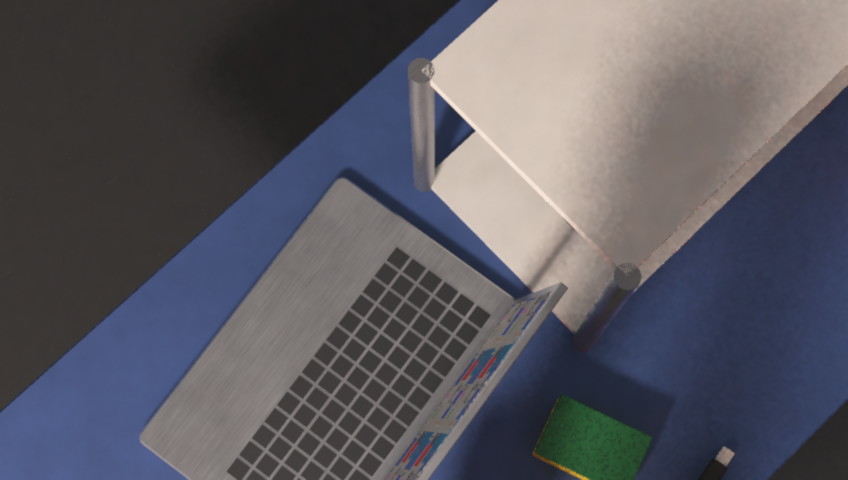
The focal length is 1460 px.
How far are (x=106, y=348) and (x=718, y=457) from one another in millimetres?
583

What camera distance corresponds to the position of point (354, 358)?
1372 mm

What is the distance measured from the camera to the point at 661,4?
110.6 centimetres

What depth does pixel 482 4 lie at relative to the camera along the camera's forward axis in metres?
1.459

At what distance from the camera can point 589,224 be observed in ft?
3.510

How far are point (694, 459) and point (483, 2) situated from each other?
491mm

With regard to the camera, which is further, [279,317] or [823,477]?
[823,477]

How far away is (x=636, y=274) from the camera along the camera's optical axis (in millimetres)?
1062

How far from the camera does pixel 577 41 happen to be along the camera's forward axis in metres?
1.100

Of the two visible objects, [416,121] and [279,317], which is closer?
[416,121]

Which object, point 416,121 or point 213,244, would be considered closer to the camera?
point 416,121

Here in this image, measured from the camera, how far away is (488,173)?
55.46 inches

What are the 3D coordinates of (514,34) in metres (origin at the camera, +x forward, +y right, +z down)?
(1.101, 0.068, -0.155)

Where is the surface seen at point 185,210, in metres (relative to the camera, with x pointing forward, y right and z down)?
(2.069, -0.337, -0.042)

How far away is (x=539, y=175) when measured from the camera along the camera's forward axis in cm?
107.8

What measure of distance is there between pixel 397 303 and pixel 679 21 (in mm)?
419

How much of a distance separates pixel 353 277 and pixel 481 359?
0.527 feet
